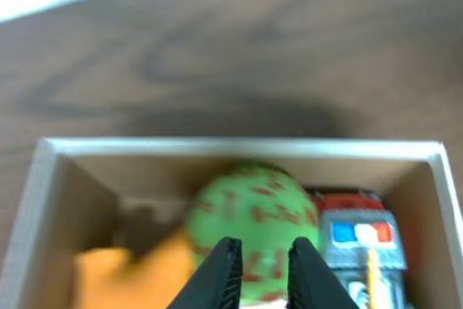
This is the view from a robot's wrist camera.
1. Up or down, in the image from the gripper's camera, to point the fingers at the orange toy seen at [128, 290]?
Down
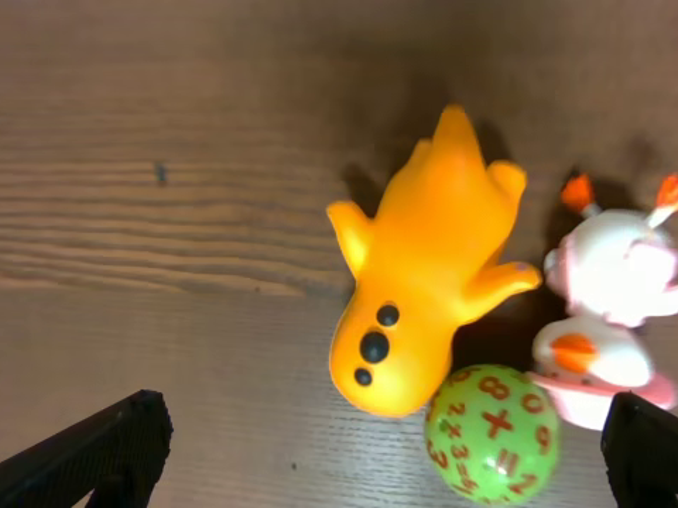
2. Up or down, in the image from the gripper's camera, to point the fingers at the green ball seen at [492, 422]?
Down
